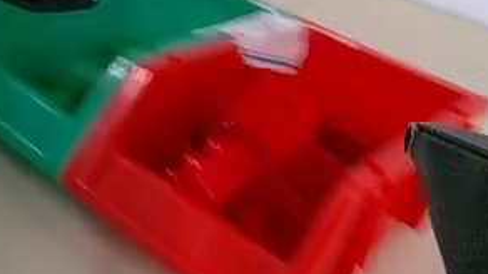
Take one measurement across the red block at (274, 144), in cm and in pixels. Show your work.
Real size ≈ 12.2 cm
Opposite edges: (159, 57), (386, 228)
Size in the image = √((386 - 159)² + (228 - 57)²) = 284 px
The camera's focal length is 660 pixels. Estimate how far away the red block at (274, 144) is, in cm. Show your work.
Depth = focal length · real size / size in the image = 660 · 12.2 / 284 = 28.4 cm
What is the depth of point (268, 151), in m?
0.286
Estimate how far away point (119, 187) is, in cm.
28.8
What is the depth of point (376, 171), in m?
0.248
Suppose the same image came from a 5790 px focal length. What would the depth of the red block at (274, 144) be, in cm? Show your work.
Depth = focal length · real size / size in the image = 5790 · 12.2 / 284 = 248.7 cm
